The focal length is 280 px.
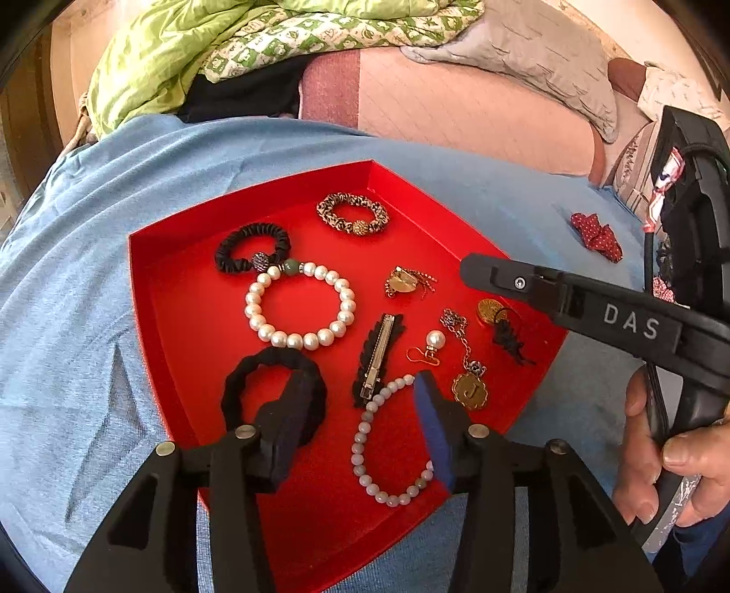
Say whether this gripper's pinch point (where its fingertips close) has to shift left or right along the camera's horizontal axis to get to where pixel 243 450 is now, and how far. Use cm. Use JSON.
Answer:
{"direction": "left", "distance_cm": 3.4}

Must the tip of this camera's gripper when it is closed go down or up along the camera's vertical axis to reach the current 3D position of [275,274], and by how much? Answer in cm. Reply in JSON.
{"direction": "up", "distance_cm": 5.5}

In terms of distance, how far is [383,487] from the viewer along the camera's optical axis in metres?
0.115

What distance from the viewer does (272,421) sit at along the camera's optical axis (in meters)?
0.080

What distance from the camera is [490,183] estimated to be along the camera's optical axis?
0.357 m

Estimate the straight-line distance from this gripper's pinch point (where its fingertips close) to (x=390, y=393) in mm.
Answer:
23

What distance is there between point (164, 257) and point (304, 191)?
0.135 meters

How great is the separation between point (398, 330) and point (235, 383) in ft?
0.332

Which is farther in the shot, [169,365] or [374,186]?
[374,186]

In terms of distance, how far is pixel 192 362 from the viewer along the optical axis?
0.453ft

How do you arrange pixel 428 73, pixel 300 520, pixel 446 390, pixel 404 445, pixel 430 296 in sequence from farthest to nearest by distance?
pixel 428 73
pixel 430 296
pixel 446 390
pixel 404 445
pixel 300 520

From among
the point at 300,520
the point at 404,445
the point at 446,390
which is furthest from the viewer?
the point at 446,390

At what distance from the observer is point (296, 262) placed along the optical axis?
187mm

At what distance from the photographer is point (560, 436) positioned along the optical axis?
13.8cm

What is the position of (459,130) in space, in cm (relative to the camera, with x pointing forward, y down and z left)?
(44.8, -34.0, -19.1)

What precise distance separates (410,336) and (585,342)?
0.174m

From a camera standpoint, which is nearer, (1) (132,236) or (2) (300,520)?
(2) (300,520)

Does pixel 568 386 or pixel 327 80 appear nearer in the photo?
pixel 568 386

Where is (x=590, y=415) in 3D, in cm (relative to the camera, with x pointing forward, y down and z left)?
(14.8, 8.5, -17.4)

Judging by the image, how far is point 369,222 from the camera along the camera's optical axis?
9.46 inches

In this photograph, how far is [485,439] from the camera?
0.070 metres

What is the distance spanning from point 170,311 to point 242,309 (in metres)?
0.053

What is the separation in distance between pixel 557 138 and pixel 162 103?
84.1 centimetres

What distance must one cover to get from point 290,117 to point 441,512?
0.609 metres

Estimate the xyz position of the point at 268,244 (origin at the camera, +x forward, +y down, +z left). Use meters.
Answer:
(0.206, -0.047, 0.073)

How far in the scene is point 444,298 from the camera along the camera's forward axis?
7.86 inches

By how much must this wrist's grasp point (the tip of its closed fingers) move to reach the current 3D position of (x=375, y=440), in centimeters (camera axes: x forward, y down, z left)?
(0.0, 3.5, -0.7)
